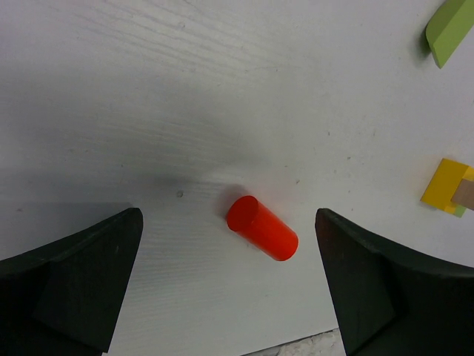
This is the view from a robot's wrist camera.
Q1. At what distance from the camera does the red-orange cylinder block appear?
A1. 16.9 cm from the camera.

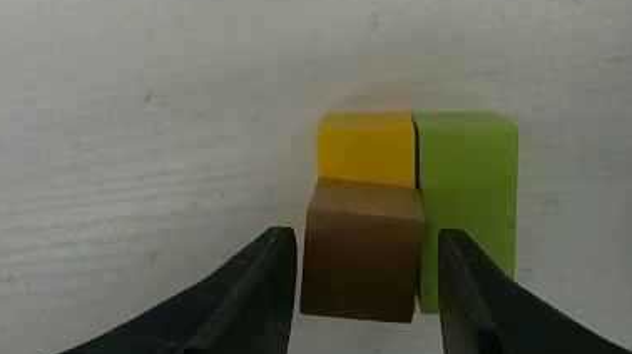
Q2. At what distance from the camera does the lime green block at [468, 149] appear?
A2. 16.0 cm from the camera.

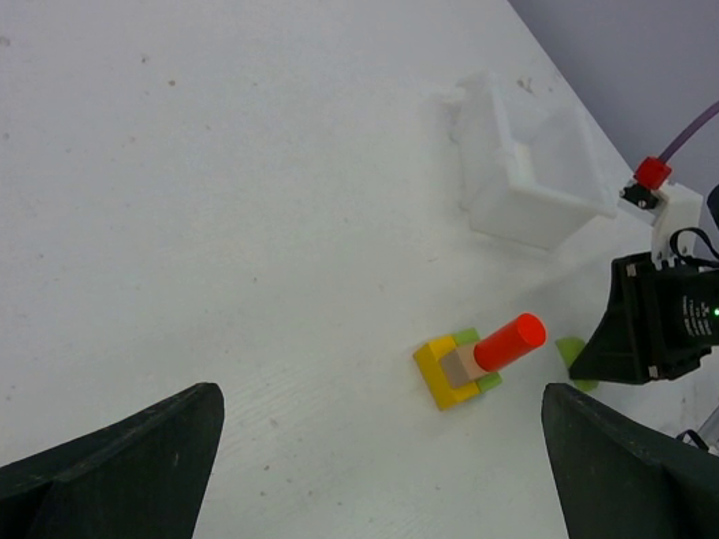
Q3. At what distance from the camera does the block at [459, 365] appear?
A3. 38.0 cm from the camera.

